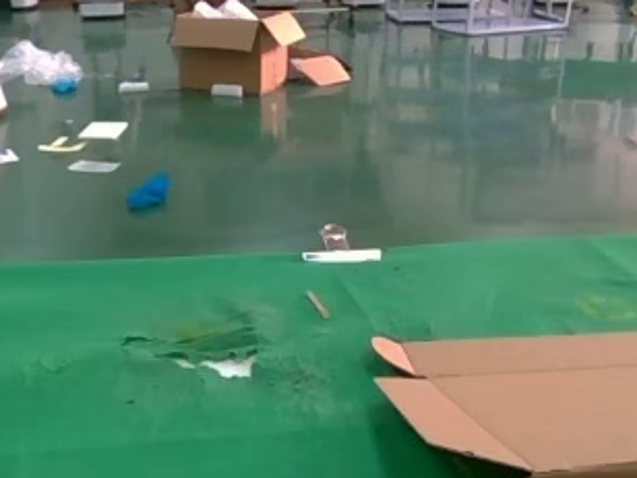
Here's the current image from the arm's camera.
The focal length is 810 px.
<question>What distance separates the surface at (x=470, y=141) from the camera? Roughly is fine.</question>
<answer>The surface at (x=470, y=141) sits about 3.39 m away.</answer>
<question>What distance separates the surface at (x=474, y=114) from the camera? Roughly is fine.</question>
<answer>The surface at (x=474, y=114) sits about 3.73 m away.</answer>
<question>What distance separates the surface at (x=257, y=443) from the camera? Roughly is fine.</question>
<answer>The surface at (x=257, y=443) sits about 0.53 m away.</answer>
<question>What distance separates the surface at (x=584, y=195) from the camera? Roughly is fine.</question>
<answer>The surface at (x=584, y=195) sits about 2.88 m away.</answer>
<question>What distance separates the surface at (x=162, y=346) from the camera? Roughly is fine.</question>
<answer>The surface at (x=162, y=346) sits about 0.63 m away.</answer>
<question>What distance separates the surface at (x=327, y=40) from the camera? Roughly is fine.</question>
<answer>The surface at (x=327, y=40) sits about 5.08 m away.</answer>
